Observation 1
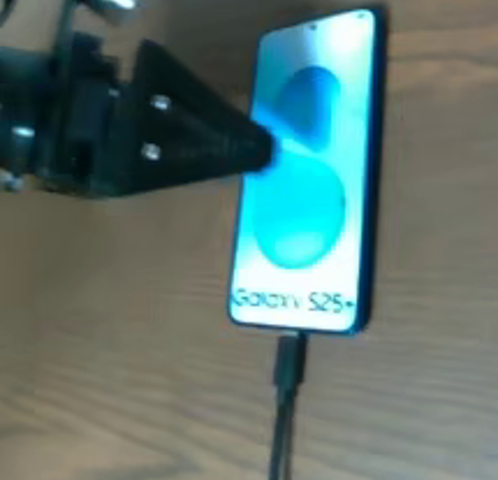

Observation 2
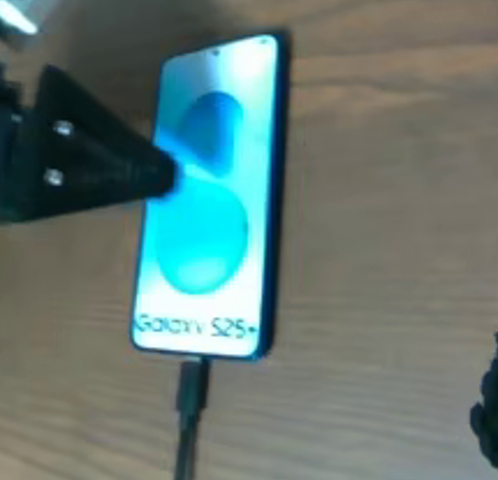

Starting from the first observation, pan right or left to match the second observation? Right
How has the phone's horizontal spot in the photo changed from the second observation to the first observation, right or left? Right
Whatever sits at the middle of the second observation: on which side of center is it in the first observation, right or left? Right
